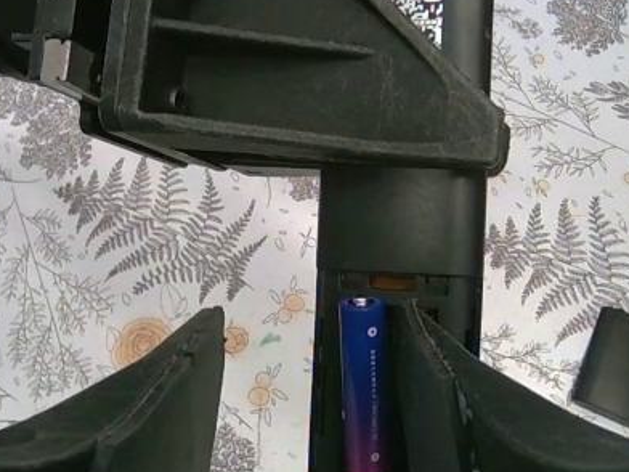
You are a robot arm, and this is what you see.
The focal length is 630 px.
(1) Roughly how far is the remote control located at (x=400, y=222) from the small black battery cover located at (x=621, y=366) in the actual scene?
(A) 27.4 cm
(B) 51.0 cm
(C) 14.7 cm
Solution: (A)
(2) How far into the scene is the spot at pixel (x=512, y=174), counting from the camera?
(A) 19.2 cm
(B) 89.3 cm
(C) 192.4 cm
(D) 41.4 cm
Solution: (D)
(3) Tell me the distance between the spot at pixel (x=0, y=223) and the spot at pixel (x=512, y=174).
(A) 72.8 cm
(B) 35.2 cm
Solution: (B)
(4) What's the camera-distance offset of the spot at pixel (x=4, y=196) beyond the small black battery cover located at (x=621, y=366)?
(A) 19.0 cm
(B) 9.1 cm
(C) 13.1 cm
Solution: (B)
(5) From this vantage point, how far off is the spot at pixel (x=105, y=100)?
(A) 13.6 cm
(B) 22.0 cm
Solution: (A)
